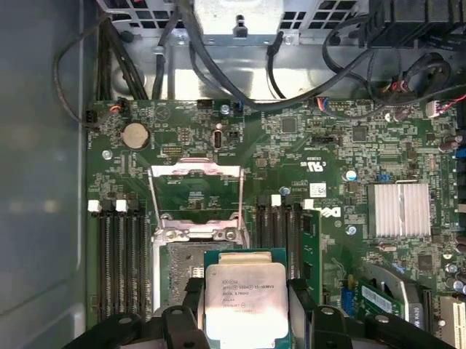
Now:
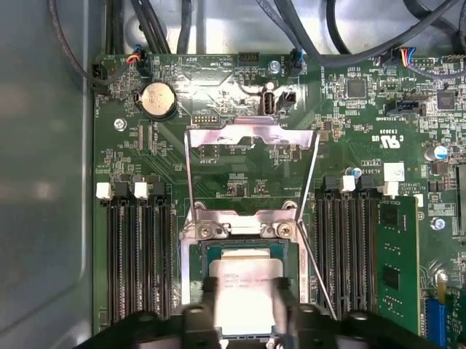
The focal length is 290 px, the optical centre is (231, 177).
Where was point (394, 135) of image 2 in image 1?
[318, 161]
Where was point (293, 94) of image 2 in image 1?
[237, 132]
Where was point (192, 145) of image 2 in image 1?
[154, 175]
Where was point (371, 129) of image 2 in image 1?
[300, 156]
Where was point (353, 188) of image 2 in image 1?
[279, 204]
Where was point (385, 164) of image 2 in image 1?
[311, 184]
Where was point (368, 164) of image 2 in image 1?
[297, 184]
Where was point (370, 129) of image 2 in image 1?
[299, 157]
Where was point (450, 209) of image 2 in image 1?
[361, 219]
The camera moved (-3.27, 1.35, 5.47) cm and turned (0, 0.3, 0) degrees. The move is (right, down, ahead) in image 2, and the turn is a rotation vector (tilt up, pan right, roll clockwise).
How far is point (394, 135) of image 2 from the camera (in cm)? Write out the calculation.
Same point in image 1: (318, 161)
Lens distortion: small
Without the rotation = (318, 161) rotated by (0, -0.3, 0) degrees = (316, 161)
Parallax in x = 316 - 394 = -78 px
Pixels from centre = 316 - 231 = 85 px
Depth = (focal length * move right - pixels from centre * move ahead) / parallax = (290 * (-3.27) - 85 * 5.47) / (-78) = (-948.3 - 464.95) / (-78) = -1413.25 / (-78) = 18.1 cm
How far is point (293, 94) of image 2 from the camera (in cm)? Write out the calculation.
Same point in image 1: (237, 132)
Lens distortion: small
Without the rotation = (237, 132) rotated by (0, -0.3, 0) degrees = (235, 132)
Parallax in x = 235 - 293 = -58 px
Pixels from centre = 235 - 231 = 4 px
Depth = (focal length * move right - pixels from centre * move ahead) / parallax = (290 * (-3.27) - 4 * 5.47) / (-58) = (-948.3 - 21.88) / (-58) = -970.18 / (-58) = 16.7 cm
